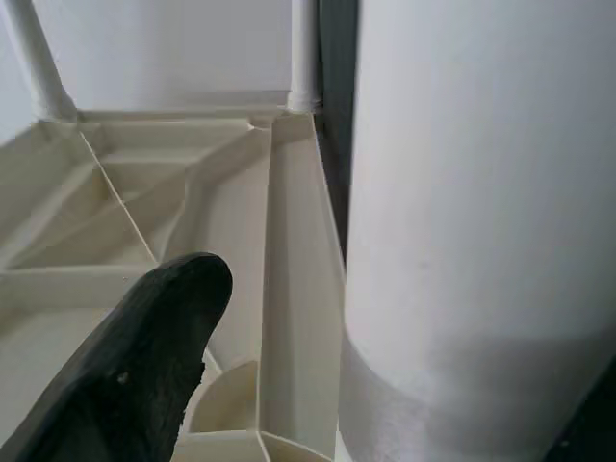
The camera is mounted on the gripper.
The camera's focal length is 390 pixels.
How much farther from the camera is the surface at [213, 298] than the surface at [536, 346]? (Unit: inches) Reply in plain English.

Measured from the camera, the surface at [213, 298] sits behind the surface at [536, 346] by 0.9 in.

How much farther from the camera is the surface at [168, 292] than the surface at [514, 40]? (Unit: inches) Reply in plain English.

Measured from the camera, the surface at [168, 292] sits behind the surface at [514, 40] by 0.9 in.

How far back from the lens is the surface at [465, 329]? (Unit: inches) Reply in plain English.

From where the picture was taken, the surface at [465, 329] is about 2.5 in away.

